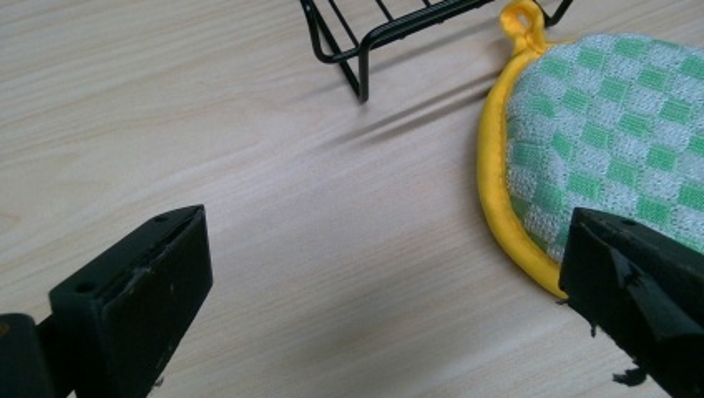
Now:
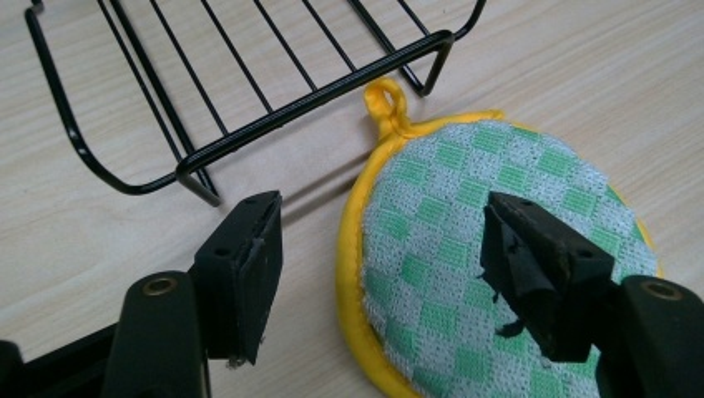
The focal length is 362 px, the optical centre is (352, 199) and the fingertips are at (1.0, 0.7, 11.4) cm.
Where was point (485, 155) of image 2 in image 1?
[625, 59]
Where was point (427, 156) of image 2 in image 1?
[569, 58]
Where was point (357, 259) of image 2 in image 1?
[502, 142]
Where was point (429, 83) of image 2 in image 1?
[558, 14]
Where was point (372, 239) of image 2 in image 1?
[523, 118]
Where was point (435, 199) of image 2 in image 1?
[578, 93]
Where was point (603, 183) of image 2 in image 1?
out of view
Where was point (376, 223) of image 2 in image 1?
[524, 105]
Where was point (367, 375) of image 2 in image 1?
[503, 246]
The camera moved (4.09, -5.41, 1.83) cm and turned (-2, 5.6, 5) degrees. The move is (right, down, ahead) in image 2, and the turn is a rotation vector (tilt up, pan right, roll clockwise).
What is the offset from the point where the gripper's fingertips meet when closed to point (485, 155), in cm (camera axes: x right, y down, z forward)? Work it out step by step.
In image 1: (625, 59)
Lens distortion: small
Without the rotation = (625, 59) rotated by (2, -5.6, -5) degrees = (564, 33)
Shift in y = 33 − 155 = -122 px
Pixels from centre = 33 − 199 = -166 px
Depth = (focal length × move down − pixels from centre × move ahead) ÷ shift = (362 × (-5.41) − (-166) × 1.83) ÷ (-122) = (-1958.42 − (-303.78)) ÷ (-122) = -1654.64 ÷ (-122) = 13.6 cm
Right of the camera = (x − centre x) × depth ÷ focal length = (485 − 352) × 13.6 ÷ 362 = 5.0 cm
Down from the camera = (y − centre y) × depth ÷ focal length = (155 − 199) × 13.6 ÷ 362 = -1.7 cm
From the fingertips = (right, down, depth) − fingertips = (5.0, -1.7, 13.6) − (1.0, 0.7, 11.4) = (4.0, -2.4, 2.2) cm
Would closing now pinch that exact spot? no
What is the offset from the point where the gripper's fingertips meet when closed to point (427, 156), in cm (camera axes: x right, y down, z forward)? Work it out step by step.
In image 1: (569, 58)
Lens distortion: small
Without the rotation = (569, 58) rotated by (2, -5.6, -5) degrees = (513, 34)
Shift in y = 34 − 156 = -122 px
Pixels from centre = 34 − 199 = -165 px
Depth = (focal length × move down − pixels from centre × move ahead) ÷ shift = (362 × (-5.41) − (-165) × 1.83) ÷ (-122) = (-1958.42 − (-301.95)) ÷ (-122) = -1656.47 ÷ (-122) = 13.6 cm
Right of the camera = (x − centre x) × depth ÷ focal length = (427 − 352) × 13.6 ÷ 362 = 2.8 cm
Down from the camera = (y − centre y) × depth ÷ focal length = (156 − 199) × 13.6 ÷ 362 = -1.6 cm
From the fingertips = (right, down, depth) − fingertips = (2.8, -1.6, 13.6) − (1.0, 0.7, 11.4) = (1.8, -2.3, 2.2) cm
Would closing now pinch that exact spot? no
